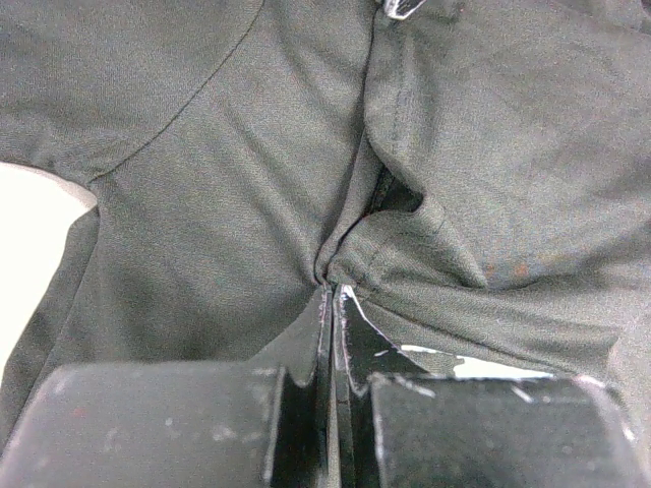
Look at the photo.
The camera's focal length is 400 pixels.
Any idea how far the black cloth @ x=203, y=183 is from the spot at pixel x=11, y=173? Round it.
Answer: 6cm
Estimate the real-world distance between the spot at pixel x=30, y=58 and the spot at pixel x=518, y=365. Round it.
Answer: 20cm
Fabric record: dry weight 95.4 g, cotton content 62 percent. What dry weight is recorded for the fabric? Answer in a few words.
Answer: 95.4 g
Judge whether the spot at pixel x=556, y=275 lies more than 10cm away from the camera. Reply YES or NO.
Answer: YES
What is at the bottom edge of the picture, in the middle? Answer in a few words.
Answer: The gripper's jaws
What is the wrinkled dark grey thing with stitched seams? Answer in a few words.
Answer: A piece of clothing
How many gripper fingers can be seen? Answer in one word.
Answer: Two
